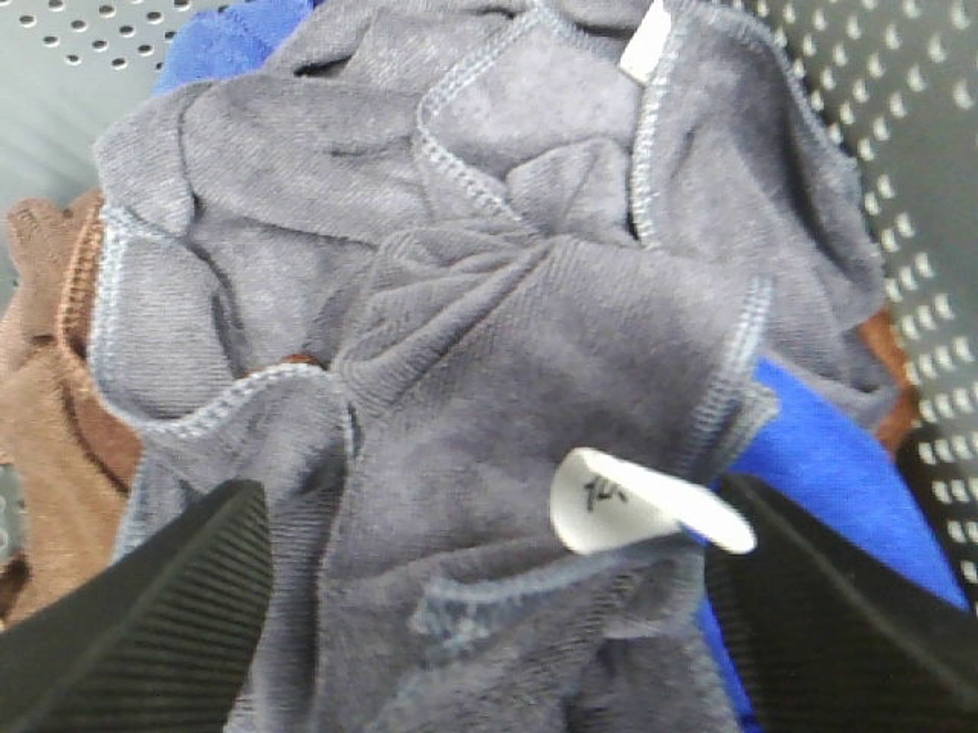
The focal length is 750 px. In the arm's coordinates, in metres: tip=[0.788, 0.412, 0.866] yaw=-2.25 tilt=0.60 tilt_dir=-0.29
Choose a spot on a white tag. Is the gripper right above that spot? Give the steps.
White tag: at (613, 503)
Spot straight below the gripper: (522, 520)
Gap right in the image ≈ 0.020 m
Gap up in the image ≈ 0.005 m
Image right, in the arm's axes = (cos(yaw), sin(yaw)) = (cos(-2.25), sin(-2.25)) = (-0.628, -0.778)
Image up, in the arm's axes = (-sin(yaw), cos(yaw)) = (0.778, -0.628)
Move = gap right × image right + gap up × image up = 0.020 × (-0.628, -0.778) + 0.005 × (0.778, -0.628) = (-0.009, -0.019) m
New position = tip + move = (0.788, 0.412) + (-0.009, -0.019) = (0.779, 0.393) m
Distance to move = √((-0.009)² + (-0.019)²) = 0.021 m
Lined up (within 0.02 m)? 0.021 ≥ 0.02, so no
